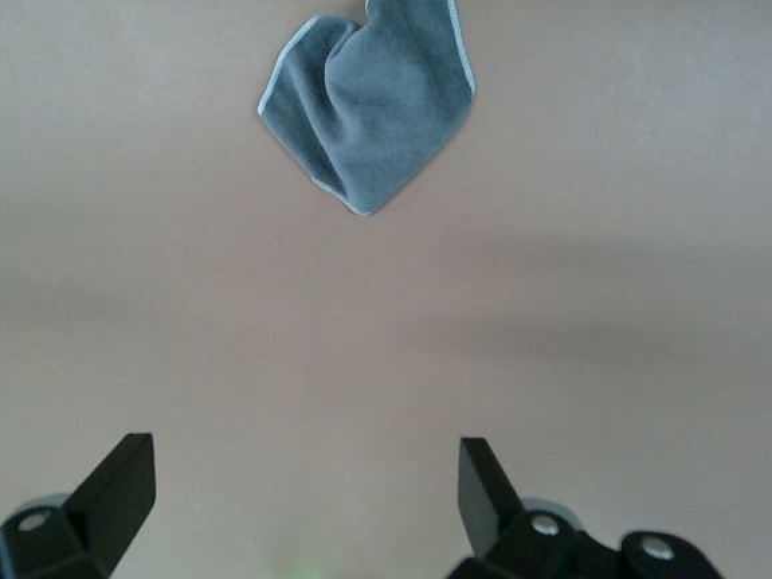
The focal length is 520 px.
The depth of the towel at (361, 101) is 49 centimeters.
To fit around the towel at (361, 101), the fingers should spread 21 centimeters.
